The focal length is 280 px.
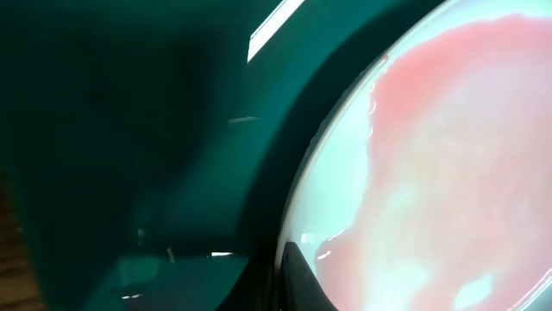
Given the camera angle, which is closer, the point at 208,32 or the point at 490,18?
the point at 208,32

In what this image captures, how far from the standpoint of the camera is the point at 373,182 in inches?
4.08

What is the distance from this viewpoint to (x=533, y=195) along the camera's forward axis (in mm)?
128

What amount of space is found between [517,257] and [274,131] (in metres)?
0.148

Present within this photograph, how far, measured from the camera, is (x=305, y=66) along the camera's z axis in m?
0.083

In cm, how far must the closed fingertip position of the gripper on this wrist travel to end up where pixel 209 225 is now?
2.5

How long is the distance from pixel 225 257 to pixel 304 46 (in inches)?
2.90

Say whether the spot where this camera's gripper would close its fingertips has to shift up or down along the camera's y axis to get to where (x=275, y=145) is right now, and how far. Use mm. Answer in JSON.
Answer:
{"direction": "up", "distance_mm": 37}

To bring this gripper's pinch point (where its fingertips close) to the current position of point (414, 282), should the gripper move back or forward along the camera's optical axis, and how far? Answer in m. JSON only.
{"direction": "forward", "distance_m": 0.033}

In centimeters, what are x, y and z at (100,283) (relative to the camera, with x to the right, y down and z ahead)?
(-5.7, 4.1, 8.9)

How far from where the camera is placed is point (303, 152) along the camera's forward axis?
0.093m

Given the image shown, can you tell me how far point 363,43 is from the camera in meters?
0.086

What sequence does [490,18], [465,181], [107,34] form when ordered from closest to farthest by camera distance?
[107,34], [490,18], [465,181]

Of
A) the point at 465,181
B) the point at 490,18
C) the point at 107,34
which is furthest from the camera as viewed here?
the point at 465,181

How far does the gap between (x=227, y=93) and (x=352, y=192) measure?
0.057 m

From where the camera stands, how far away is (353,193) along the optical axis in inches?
4.04

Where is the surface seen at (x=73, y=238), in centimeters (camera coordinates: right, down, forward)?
(-6.1, 2.5, 8.3)

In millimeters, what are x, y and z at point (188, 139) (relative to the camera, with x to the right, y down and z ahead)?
(-26, -5, 81)

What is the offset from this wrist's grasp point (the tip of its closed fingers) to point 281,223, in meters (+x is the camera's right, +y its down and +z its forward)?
(0.002, -0.010, 0.004)

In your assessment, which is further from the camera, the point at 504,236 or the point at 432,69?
the point at 504,236

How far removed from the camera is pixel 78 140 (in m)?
0.075

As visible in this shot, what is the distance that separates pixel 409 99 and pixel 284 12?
5.2 centimetres

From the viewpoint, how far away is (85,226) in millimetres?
83

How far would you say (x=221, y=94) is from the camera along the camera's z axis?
7.9 cm

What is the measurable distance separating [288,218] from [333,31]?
62 mm

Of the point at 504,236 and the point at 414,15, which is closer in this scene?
the point at 414,15

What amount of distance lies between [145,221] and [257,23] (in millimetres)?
67
